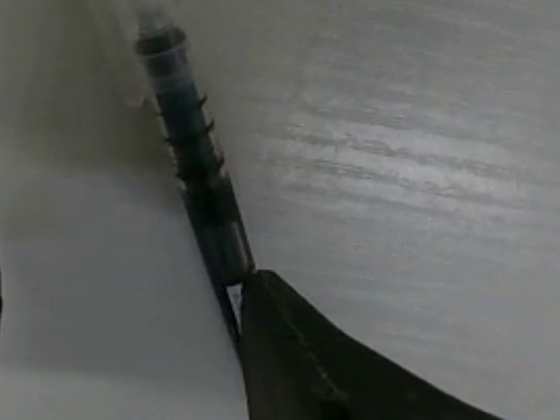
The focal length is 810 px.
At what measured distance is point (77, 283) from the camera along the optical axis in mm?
161

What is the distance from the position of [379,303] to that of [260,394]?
2.52 inches

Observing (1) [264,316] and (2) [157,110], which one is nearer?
(1) [264,316]

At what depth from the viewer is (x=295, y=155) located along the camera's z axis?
0.153 m

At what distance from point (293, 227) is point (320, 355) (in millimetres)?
65

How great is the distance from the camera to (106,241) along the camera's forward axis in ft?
0.512

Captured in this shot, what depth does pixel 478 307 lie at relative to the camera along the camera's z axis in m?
0.184

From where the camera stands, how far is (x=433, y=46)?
14.6 cm

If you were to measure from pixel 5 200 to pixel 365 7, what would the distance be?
0.241 feet

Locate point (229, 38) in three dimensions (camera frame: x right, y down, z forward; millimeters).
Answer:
(-9, -29, 137)

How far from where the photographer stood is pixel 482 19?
14.5 centimetres

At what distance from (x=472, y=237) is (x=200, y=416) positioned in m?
0.073

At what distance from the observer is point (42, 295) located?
0.161 meters

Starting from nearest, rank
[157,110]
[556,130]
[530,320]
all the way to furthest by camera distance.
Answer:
[157,110]
[556,130]
[530,320]

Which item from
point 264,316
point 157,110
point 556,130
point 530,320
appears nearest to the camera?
point 264,316

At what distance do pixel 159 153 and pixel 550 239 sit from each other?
0.275 ft

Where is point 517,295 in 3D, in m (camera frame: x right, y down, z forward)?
(0.050, 0.018, 0.184)

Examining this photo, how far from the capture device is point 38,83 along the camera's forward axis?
13.5 centimetres

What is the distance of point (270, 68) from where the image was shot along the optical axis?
0.142 m

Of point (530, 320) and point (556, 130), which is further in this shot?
point (530, 320)

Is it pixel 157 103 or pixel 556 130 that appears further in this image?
pixel 556 130

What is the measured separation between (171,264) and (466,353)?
7.3 centimetres

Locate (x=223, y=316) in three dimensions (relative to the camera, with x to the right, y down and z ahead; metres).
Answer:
(-0.012, 0.022, 0.172)
